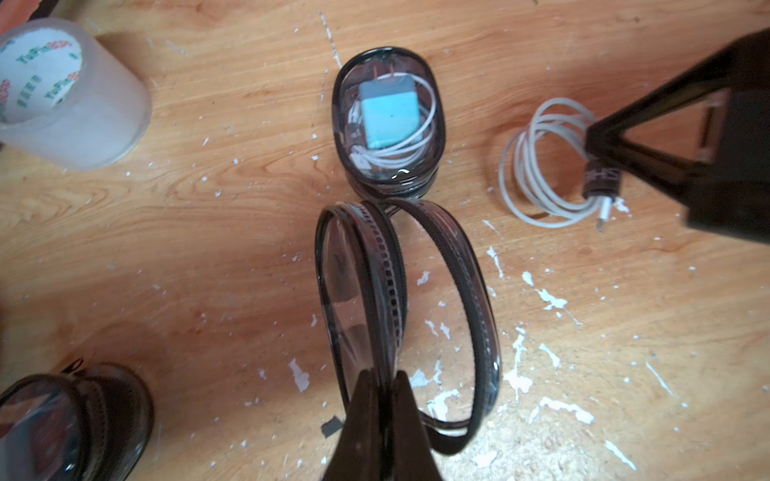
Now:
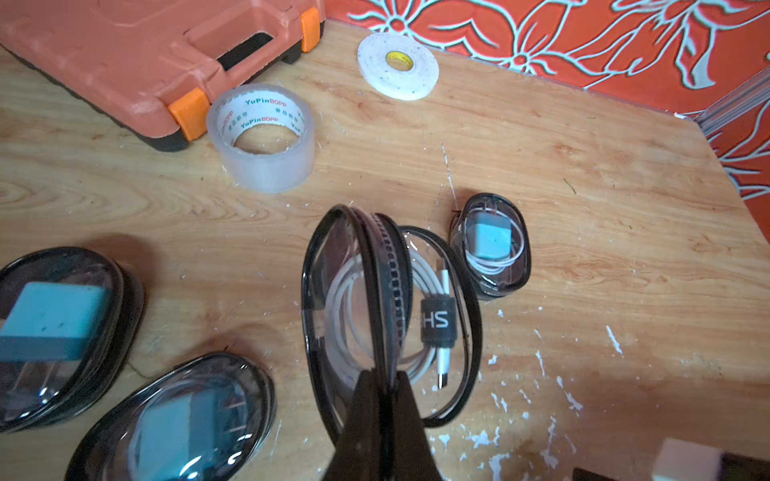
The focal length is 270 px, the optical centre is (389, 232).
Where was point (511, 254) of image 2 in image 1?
[420, 125]
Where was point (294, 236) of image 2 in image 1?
[142, 208]
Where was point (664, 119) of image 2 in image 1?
out of view
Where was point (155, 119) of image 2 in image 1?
out of view
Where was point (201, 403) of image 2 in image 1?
[20, 439]
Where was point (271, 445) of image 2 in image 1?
[155, 450]
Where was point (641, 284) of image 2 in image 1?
hidden
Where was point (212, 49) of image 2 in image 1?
out of view
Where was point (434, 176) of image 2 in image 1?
[315, 63]
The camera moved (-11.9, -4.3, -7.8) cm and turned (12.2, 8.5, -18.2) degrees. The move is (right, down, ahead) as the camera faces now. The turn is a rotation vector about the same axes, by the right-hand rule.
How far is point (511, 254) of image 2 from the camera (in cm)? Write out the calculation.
Match in image 1: (420, 125)
Lens distortion: small
With the camera's turn undone = (420, 125) rotated by (-12.2, -8.5, 18.2) degrees = (401, 195)
Shift in x = 401 − 511 = -110 px
Pixels from centre = 401 − 389 = 12 px
Depth = (focal length × move right − pixels from centre × move ahead) / shift = (270 × (-11.9) − 12 × (-7.8)) / (-110) = (-3213 − (-93.6)) / (-110) = -3119.4 / (-110) = 28.4 cm
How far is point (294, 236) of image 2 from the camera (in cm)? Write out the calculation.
Match in image 1: (142, 208)
Lens distortion: small
With the camera's turn undone = (142, 208) rotated by (-12.2, -8.5, 18.2) degrees = (81, 172)
Shift in x = 81 − 294 = -213 px
Pixels from centre = 81 − 389 = -308 px
Depth = (focal length × move right − pixels from centre × move ahead) / shift = (270 × (-11.9) − (-308) × (-7.8)) / (-213) = (-3213 − 2402.4) / (-213) = -5615.4 / (-213) = 26.4 cm
